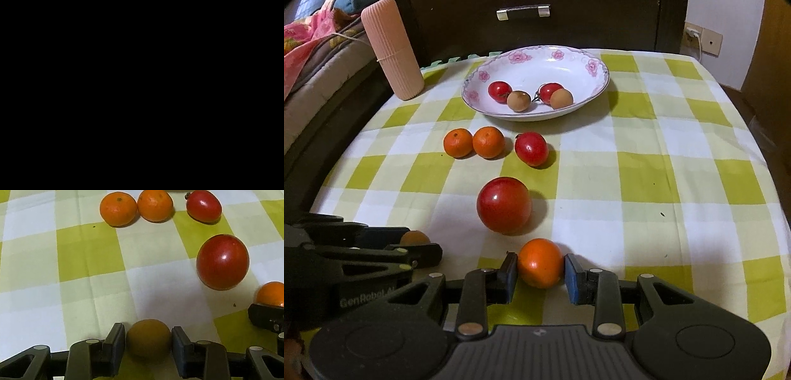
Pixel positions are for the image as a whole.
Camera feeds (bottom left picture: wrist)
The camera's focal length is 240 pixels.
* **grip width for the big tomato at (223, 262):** 44 mm
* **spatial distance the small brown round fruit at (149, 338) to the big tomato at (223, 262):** 74 mm
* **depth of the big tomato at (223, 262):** 165 mm
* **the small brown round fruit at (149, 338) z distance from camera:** 140 mm
